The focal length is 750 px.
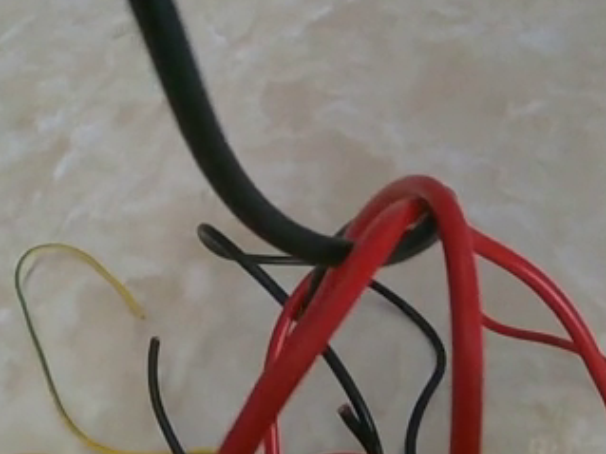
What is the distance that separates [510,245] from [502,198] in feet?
0.077

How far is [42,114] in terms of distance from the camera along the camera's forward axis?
13.91 inches

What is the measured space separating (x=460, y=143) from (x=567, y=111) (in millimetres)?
49

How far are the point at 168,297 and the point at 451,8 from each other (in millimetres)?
212

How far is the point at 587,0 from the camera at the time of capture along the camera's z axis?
0.376 metres

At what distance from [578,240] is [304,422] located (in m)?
0.123

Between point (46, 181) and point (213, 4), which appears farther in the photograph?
point (213, 4)

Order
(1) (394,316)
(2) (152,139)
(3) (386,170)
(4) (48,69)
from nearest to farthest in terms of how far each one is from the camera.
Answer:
1. (1) (394,316)
2. (3) (386,170)
3. (2) (152,139)
4. (4) (48,69)

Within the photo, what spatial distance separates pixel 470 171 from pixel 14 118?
21.4 cm

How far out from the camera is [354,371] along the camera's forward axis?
25.3 cm

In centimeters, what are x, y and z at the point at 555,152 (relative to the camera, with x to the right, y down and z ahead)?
(10.3, -3.0, 31.1)

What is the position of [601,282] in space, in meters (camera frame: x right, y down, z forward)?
(0.105, 0.019, 0.269)

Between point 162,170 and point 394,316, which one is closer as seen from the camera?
point 394,316

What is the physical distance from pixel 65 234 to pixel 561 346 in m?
0.193

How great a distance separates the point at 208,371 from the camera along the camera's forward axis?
25.6cm

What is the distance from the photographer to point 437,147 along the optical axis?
0.318 metres

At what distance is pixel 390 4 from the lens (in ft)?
1.272

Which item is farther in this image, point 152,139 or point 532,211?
point 152,139

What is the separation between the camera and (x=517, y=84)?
1.114 ft

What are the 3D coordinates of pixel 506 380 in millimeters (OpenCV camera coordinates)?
(66, 50, 247)

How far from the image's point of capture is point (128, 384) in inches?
10.05

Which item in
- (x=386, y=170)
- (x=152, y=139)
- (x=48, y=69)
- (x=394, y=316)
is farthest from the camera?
(x=48, y=69)

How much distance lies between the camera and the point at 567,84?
0.337 metres
